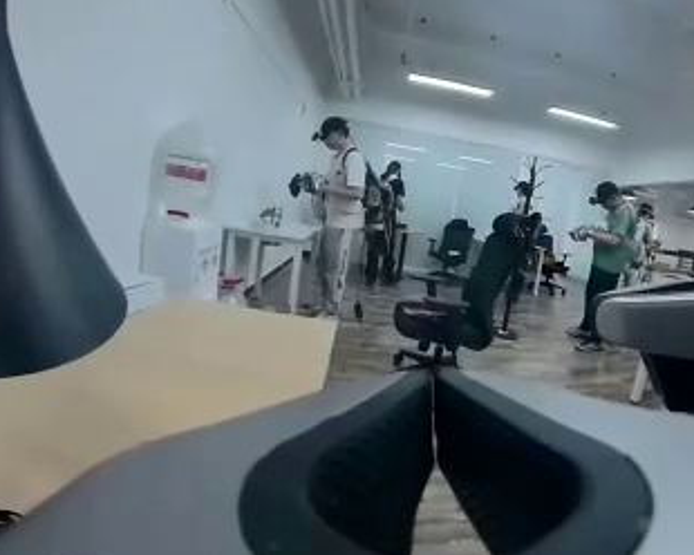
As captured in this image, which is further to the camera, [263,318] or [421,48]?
[421,48]

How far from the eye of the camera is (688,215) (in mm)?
3590

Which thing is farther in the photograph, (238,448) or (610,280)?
(610,280)

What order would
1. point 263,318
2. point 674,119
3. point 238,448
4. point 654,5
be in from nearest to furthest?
point 238,448, point 263,318, point 654,5, point 674,119

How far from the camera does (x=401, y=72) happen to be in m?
4.104

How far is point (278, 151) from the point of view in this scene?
3.463 meters

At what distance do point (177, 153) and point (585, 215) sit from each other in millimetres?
4951

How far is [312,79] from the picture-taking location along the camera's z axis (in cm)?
402.2

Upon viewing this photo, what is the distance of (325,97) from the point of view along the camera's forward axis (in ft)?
14.463

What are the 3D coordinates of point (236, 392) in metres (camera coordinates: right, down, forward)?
(-0.188, 0.196, 0.584)

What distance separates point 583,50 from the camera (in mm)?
3111

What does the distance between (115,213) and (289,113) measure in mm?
2677

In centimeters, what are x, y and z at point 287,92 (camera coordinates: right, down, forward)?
(-69.1, -188.1, 321.8)

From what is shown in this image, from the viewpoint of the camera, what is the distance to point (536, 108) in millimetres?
3872

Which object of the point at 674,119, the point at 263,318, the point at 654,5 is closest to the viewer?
the point at 263,318

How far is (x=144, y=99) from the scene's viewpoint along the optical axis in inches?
51.25

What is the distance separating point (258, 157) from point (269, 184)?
52.5 cm

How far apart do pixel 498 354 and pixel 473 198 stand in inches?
96.49

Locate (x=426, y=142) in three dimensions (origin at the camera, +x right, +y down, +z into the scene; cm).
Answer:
(105.8, -185.1, 427.7)

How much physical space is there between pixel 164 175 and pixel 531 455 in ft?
5.949

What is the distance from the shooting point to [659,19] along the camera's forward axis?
1.953 metres

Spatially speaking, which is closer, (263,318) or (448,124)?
(263,318)

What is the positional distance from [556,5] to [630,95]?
2367 mm
